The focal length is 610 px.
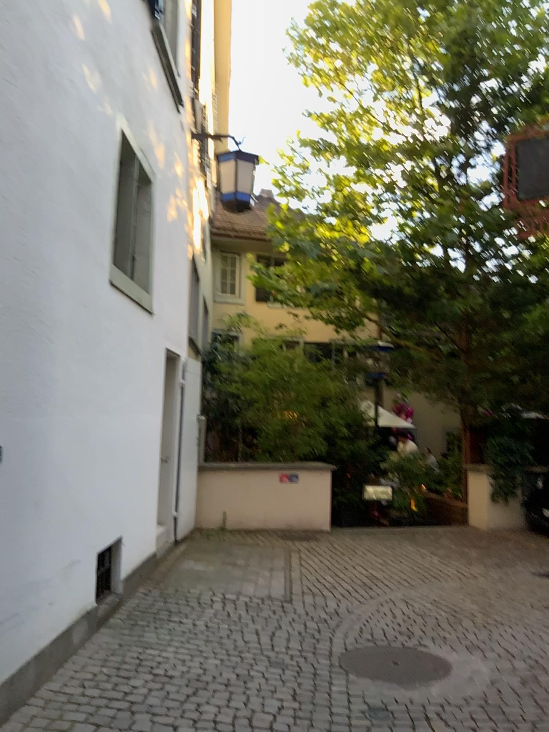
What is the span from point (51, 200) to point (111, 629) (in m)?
2.75

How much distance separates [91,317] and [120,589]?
2.06 metres

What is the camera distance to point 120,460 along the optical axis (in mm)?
4445

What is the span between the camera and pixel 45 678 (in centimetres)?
321

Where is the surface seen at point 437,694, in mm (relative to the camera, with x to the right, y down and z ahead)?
(967, 1984, 3602)

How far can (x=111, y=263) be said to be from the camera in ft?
13.8

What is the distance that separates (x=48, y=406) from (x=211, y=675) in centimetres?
188

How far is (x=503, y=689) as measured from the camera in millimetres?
3693

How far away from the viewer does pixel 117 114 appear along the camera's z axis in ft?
13.8

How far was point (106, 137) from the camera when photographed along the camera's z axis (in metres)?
3.93

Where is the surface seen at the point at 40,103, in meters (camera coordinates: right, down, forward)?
(-1.10, -1.20, 2.87)

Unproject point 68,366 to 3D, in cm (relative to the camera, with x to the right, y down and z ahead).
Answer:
(-113, 4, 337)

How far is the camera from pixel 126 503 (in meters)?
4.59

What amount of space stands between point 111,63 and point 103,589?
3.47m

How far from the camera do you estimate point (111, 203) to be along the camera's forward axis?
414cm

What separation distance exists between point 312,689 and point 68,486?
1864 millimetres

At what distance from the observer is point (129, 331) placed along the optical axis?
4652 millimetres
